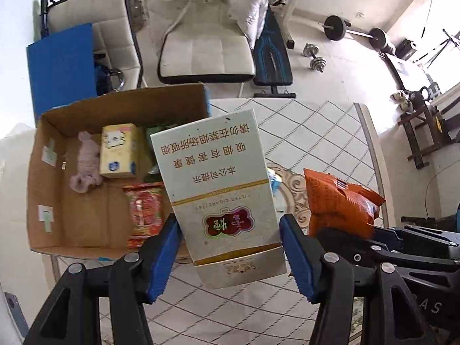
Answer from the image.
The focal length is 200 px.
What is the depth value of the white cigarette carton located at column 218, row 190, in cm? 10.4 cm
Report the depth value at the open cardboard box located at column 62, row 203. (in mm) 312 mm
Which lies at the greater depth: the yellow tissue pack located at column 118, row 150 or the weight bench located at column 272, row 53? the weight bench
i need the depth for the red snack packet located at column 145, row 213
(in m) 0.328 m
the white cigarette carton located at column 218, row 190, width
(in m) 0.054 m
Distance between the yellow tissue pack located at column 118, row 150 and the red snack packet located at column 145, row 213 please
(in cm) 12.7 cm
